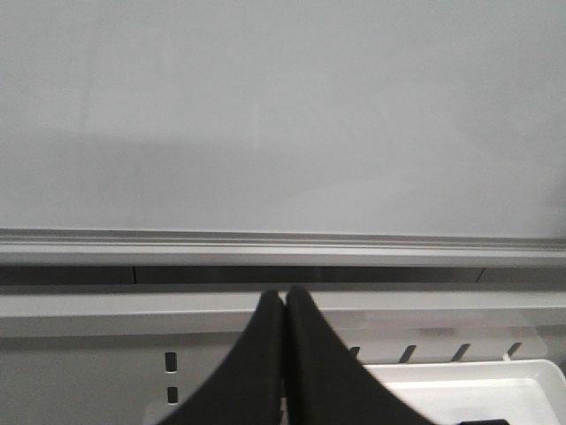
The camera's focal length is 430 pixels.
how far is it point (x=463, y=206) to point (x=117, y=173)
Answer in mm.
Straight line: 219 millimeters.
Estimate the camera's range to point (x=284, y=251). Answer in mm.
257 millimeters.
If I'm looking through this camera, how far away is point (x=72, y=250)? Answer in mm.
223 millimeters or so.
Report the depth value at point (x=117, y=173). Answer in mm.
That's 238 millimeters.
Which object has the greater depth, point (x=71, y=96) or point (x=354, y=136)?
The farther one is point (x=354, y=136).
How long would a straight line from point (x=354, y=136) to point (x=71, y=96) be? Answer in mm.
About 148 millimeters.
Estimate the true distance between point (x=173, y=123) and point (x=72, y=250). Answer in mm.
The distance is about 83 millimeters.
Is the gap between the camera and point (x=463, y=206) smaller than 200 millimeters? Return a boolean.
false
